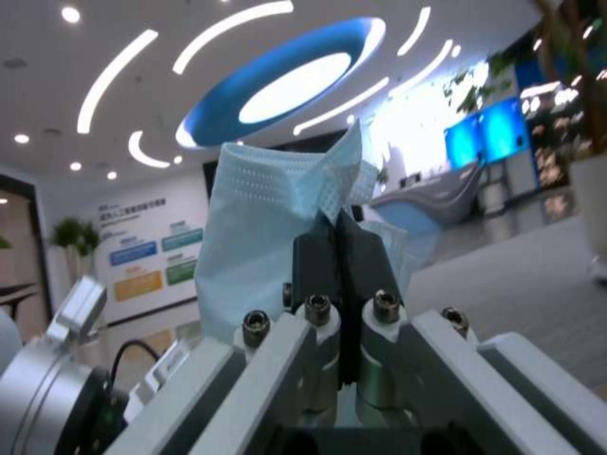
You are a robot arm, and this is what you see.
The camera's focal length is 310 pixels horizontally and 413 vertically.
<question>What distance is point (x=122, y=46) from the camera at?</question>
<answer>349 cm</answer>
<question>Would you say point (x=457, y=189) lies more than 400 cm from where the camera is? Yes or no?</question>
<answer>yes</answer>
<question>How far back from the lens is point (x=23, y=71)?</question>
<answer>339 cm</answer>
